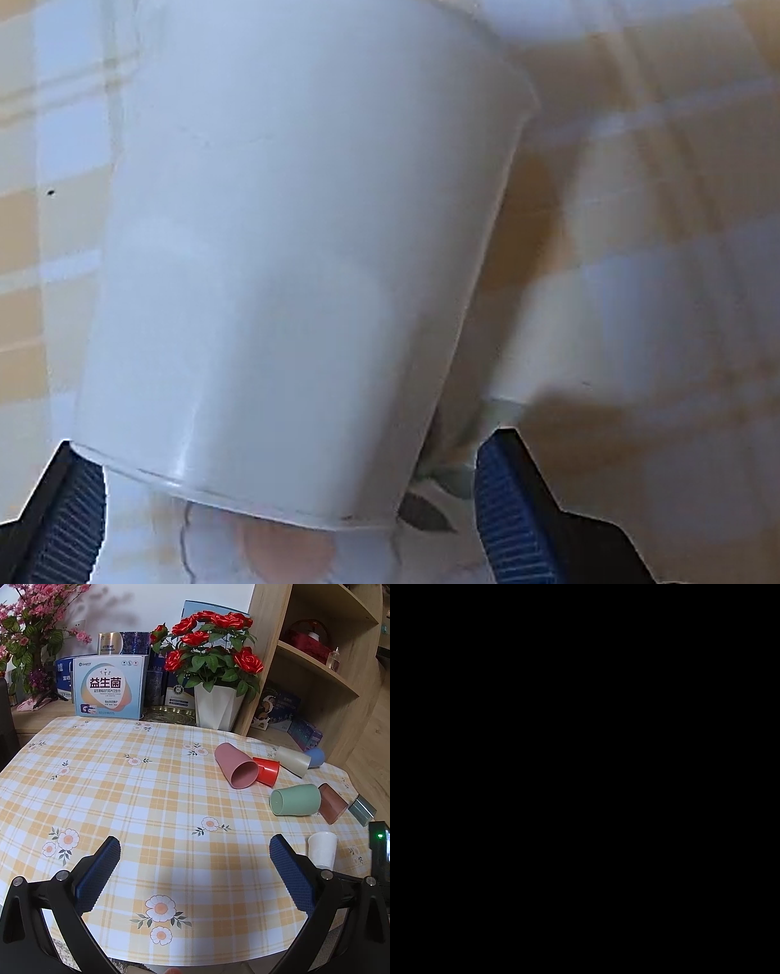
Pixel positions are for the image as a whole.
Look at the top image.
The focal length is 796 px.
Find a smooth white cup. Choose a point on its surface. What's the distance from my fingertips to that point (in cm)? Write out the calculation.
Where the fingertips would meet: pixel (287, 486), depth ≈ 12.9 cm
Smooth white cup: pixel (295, 237), depth ≈ 9.7 cm
Ahead = object depth - fingertip depth = 9.7 - 12.9 = -3.2 cm
Right of the fingertips ≈ 0.1 cm
Down from the fingertips ≈ -4.0 cm
Distance = √(ahead² + right² + down²) = √((-3.2)² + 0.1² + (-4.0)²) = 5.1 cm
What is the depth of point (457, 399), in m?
0.13
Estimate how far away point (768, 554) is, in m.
0.11
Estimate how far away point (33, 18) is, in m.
0.19
